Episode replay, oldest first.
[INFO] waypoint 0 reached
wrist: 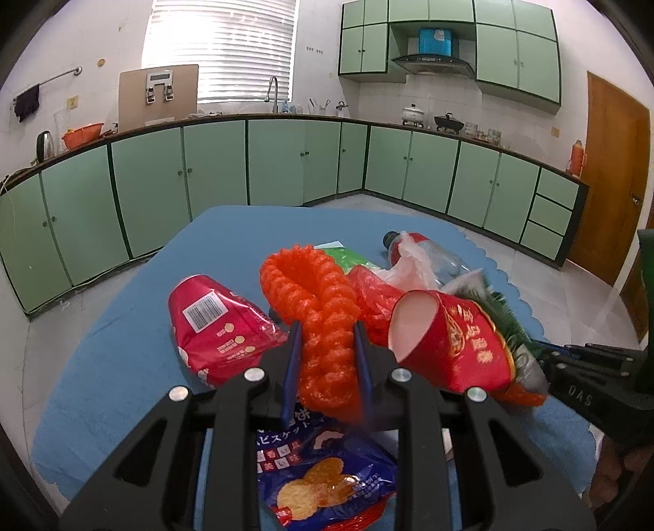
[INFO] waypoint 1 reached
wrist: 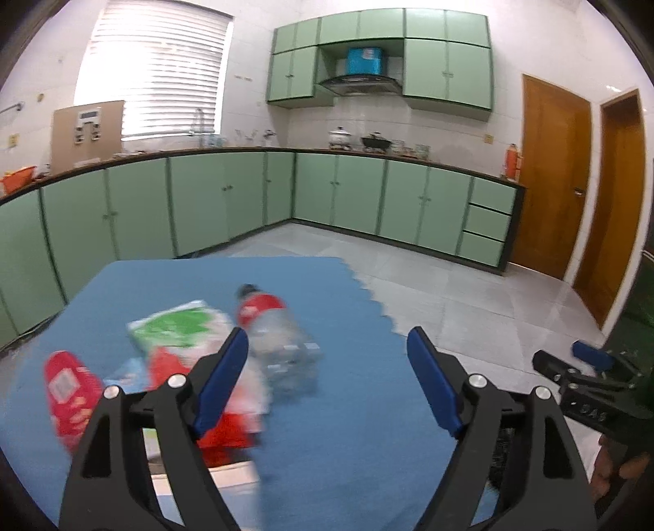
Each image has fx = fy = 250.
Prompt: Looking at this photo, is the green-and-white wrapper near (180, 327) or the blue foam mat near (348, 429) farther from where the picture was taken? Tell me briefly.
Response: The green-and-white wrapper is further away.

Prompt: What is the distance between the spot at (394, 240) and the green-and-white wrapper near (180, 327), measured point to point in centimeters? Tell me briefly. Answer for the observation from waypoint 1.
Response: The distance is about 207.8 cm.

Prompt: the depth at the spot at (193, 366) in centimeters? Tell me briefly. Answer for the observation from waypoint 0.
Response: The camera is 16.4 cm from the spot at (193, 366).

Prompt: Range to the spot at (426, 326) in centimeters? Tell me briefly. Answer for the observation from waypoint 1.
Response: The spot at (426, 326) sits about 115.8 cm away.

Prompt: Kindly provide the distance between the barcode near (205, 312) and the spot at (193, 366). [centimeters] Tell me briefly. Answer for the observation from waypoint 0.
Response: The distance is about 5.2 cm.

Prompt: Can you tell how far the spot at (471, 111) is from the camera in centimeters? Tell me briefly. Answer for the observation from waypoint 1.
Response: I'd say 163.5 cm.

